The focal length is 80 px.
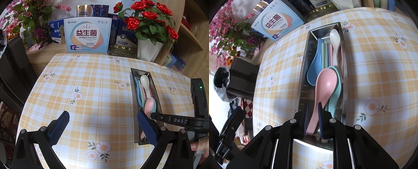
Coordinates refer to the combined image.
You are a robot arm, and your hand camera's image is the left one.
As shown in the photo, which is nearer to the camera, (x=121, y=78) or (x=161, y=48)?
(x=121, y=78)

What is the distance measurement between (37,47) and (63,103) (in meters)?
0.701

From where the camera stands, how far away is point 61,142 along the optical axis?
0.533ft

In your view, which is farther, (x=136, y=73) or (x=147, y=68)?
(x=147, y=68)

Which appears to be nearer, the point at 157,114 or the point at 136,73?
the point at 157,114

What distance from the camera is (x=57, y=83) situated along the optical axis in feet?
0.953

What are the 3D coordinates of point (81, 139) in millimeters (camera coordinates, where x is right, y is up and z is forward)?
(-61, -144, 180)

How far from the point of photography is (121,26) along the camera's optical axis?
0.517 metres

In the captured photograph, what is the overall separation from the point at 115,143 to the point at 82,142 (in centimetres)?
8.7

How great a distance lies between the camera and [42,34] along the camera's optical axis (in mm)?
486

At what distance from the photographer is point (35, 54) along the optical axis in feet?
1.602

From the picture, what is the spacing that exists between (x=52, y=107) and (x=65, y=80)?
0.389 ft

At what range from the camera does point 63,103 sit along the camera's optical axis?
240 millimetres

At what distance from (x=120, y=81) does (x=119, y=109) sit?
120mm

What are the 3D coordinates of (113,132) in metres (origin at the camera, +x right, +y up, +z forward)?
(0.025, -0.133, 0.201)

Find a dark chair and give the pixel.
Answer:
(15, 72)

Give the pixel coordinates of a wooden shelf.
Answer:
(191, 37)

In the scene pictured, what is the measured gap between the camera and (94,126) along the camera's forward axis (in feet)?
0.686

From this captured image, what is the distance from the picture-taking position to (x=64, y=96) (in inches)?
10.23
